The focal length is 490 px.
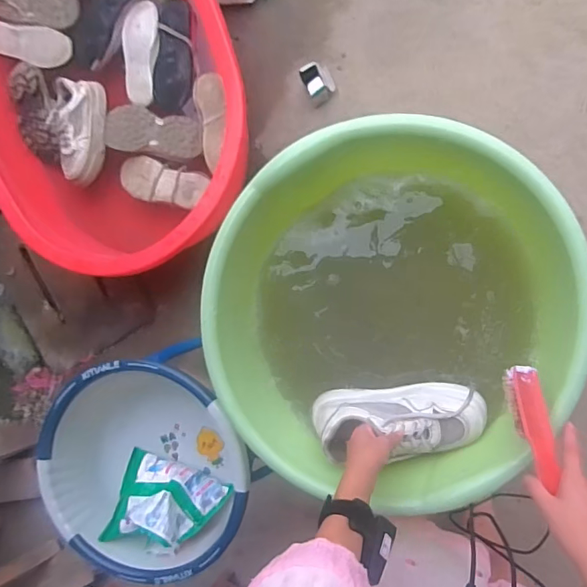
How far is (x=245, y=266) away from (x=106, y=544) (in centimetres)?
53.5

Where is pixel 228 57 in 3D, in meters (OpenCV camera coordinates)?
(-0.119, -0.463, 1.099)

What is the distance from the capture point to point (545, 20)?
1118mm

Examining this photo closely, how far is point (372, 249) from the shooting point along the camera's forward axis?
2.297 ft

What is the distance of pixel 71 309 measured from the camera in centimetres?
153.1

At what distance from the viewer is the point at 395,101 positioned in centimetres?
122.5

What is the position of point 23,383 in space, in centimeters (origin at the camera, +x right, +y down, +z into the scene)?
(-79.6, 28.7, 154.8)

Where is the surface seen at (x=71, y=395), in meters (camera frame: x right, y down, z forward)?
(-0.357, 0.175, 0.830)

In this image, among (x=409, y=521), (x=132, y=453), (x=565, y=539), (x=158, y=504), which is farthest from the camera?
(x=132, y=453)

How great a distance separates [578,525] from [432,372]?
12.25 inches

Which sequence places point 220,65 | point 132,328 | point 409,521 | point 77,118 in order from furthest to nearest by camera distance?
1. point 132,328
2. point 77,118
3. point 220,65
4. point 409,521

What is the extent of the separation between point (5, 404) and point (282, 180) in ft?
4.409

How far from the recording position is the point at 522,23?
1128mm

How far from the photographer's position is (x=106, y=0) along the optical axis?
52.60 inches

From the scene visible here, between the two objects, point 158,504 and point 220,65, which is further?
point 220,65

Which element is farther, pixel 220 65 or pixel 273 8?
pixel 273 8

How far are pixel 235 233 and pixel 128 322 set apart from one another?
3.143 ft

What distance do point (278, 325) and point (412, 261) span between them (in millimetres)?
215

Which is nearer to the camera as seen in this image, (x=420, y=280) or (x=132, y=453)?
(x=420, y=280)

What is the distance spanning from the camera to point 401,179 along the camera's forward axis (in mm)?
674

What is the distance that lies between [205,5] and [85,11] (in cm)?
43.5

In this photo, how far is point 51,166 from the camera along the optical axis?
55.23 inches

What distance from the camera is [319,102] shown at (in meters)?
1.296
